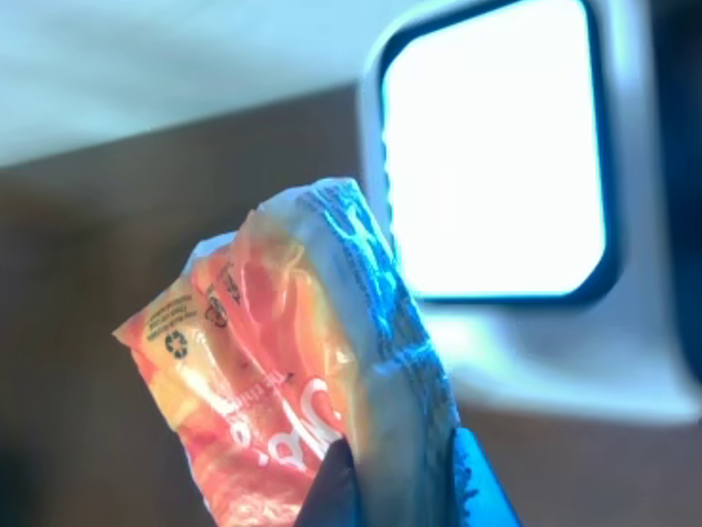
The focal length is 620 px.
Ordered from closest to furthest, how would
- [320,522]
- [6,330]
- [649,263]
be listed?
[320,522] < [649,263] < [6,330]

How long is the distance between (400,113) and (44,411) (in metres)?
0.422

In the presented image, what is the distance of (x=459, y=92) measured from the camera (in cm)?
17.2

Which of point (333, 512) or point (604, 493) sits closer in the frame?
point (333, 512)

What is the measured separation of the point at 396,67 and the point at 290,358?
0.120m

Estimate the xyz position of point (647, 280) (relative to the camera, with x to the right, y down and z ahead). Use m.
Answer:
(0.069, 0.004, 0.139)

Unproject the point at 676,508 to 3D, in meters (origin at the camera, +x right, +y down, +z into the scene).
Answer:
(0.097, 0.073, 0.177)

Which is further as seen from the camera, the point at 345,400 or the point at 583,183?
the point at 583,183

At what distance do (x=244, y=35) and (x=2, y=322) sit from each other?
42.9 cm

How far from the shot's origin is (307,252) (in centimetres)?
9.7

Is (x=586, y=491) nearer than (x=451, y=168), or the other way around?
(x=451, y=168)

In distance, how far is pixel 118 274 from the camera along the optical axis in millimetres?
460

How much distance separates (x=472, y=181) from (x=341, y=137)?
170 millimetres

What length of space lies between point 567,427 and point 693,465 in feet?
0.133

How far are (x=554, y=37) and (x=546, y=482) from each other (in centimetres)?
14.3

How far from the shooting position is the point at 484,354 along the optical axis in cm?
16.6

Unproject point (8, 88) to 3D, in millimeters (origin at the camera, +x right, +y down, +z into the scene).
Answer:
(-247, -127, 460)

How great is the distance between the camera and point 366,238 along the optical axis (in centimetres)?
10.0

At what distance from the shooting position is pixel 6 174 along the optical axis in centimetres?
69.2

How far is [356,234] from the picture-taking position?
9.9cm

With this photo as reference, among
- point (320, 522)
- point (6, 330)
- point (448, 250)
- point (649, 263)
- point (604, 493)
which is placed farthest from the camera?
point (6, 330)

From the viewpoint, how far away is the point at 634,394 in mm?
144

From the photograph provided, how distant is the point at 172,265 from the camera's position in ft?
1.348
